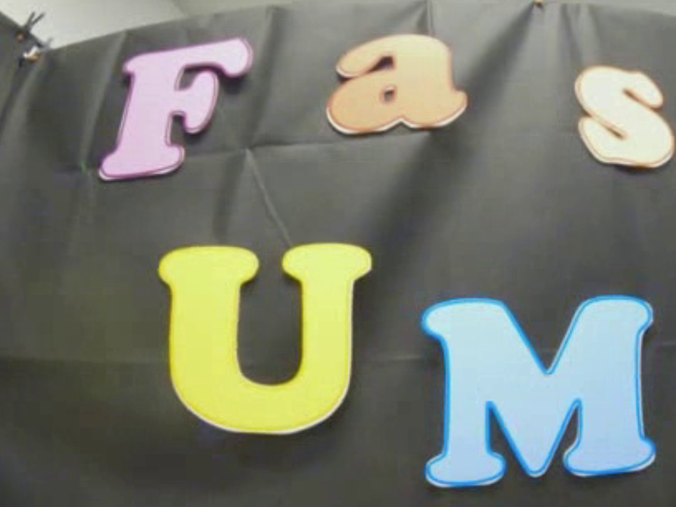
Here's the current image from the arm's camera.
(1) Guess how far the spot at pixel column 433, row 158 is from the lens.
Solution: Somewhere near 88.2 centimeters.
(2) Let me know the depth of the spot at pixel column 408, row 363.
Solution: Maybe 77.5 centimeters.
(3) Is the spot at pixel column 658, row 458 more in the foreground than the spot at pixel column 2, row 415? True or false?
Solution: True.
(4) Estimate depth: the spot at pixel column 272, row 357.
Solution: 81.6 centimeters.
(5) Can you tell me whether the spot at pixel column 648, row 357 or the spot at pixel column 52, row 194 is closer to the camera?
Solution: The nearer one is the spot at pixel column 648, row 357.
